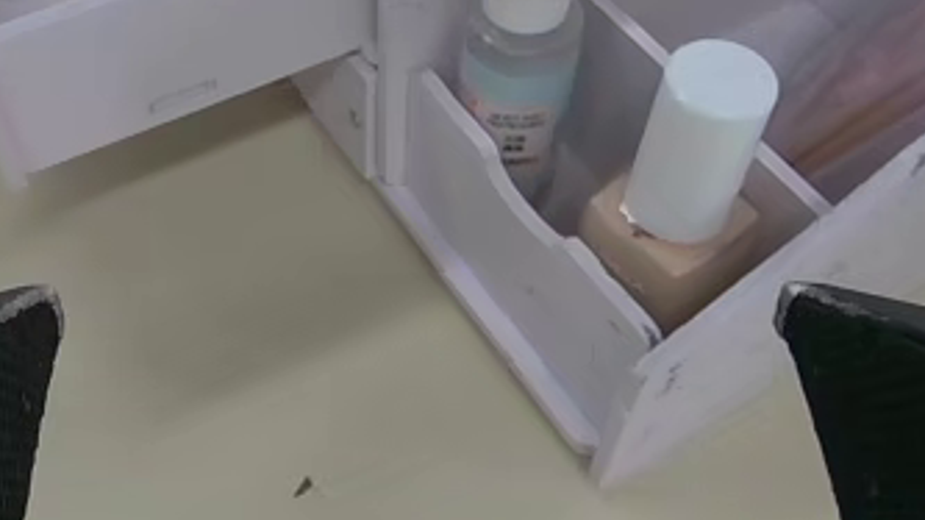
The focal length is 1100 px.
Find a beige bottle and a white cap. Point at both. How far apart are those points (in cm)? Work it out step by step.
Beige bottle: pixel (676, 229), depth ≈ 25.4 cm
White cap: pixel (720, 90), depth ≈ 22.7 cm
Gap across the image ≈ 2.9 cm
Depth gap = 25.4 - 22.7 = 2.7 cm
Straight-line distance = √(gap across the image² + depth gap²) = √(2.9² + 2.7²) = 4.0 cm
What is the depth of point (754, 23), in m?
0.39
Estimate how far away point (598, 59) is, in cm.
30.0
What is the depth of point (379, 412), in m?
0.32
